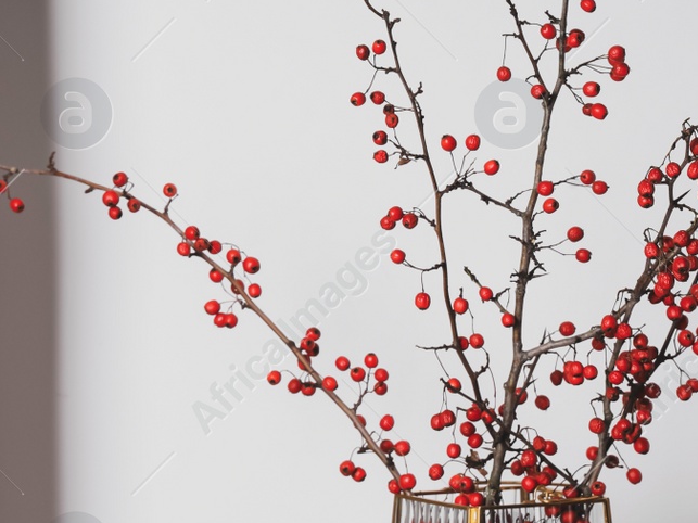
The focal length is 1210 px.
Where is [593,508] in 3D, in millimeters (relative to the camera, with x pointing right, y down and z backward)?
(217, 220, -1074)

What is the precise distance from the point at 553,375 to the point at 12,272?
0.63m

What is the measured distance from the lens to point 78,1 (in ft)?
4.50

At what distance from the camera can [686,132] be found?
3.51 ft

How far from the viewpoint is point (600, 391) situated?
136 centimetres

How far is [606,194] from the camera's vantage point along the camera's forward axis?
138cm

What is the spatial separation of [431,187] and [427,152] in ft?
0.47

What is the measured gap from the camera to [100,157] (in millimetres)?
1352

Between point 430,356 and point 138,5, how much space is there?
0.51 m

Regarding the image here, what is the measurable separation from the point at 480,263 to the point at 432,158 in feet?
0.42

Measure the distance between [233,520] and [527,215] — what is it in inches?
19.7

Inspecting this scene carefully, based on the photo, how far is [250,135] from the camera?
1372mm

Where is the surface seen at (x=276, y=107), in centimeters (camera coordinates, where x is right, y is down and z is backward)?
(-8, -17, -138)

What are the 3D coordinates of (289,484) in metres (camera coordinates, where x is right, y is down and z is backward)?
(-0.07, 0.25, -1.35)

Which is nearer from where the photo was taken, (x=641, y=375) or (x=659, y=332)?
(x=641, y=375)

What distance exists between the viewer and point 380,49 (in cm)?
115

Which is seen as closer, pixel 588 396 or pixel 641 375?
pixel 641 375

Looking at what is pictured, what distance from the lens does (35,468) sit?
133 cm

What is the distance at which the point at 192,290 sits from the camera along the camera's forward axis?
135 centimetres

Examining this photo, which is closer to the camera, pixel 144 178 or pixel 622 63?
pixel 622 63

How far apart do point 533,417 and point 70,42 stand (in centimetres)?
67
